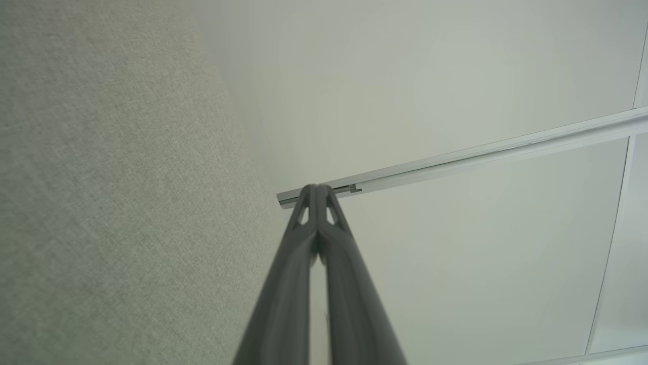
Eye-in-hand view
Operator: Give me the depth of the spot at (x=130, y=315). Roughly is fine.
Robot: approximately 153 mm
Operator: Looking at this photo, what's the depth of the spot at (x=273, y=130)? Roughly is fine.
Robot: approximately 706 mm
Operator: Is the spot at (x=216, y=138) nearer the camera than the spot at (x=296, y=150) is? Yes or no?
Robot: yes
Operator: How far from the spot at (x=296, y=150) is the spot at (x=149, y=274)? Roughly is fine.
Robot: approximately 573 mm
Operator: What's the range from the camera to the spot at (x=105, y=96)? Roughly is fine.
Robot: approximately 173 mm
